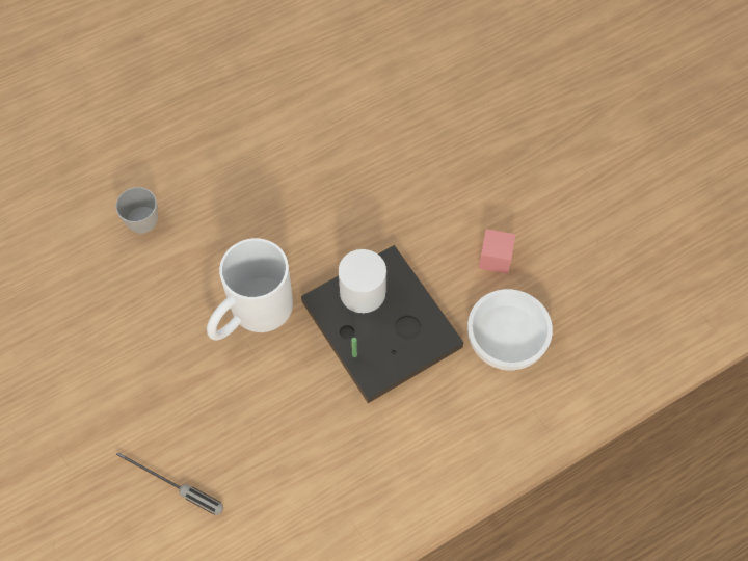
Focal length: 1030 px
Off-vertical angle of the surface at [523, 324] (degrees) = 90
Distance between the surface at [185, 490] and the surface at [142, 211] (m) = 0.341
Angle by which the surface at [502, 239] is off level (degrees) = 0
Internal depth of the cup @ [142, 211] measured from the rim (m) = 0.034
